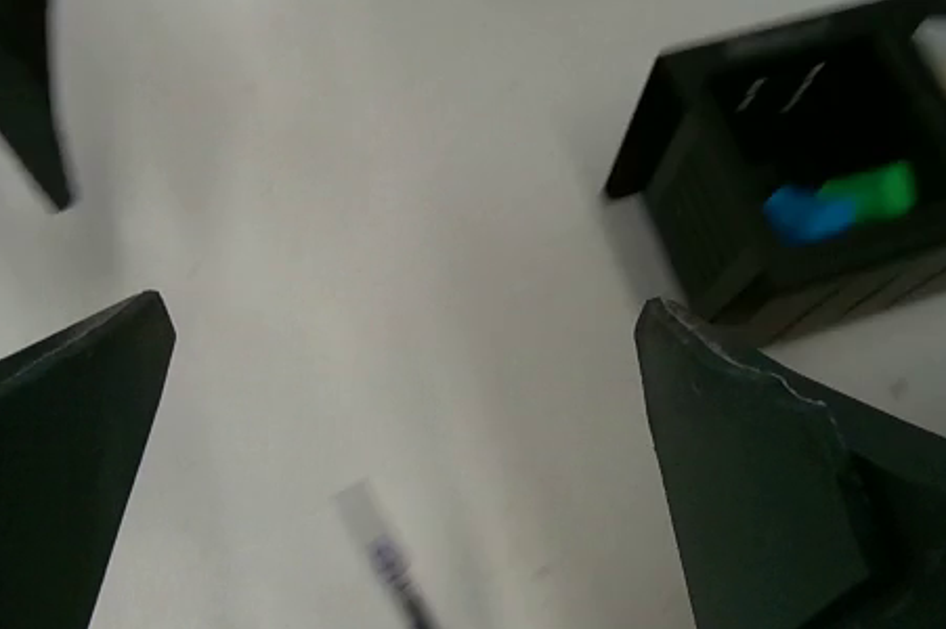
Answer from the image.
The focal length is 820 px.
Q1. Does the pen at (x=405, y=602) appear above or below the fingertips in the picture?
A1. below

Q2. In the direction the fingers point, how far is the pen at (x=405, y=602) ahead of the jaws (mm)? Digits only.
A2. 18

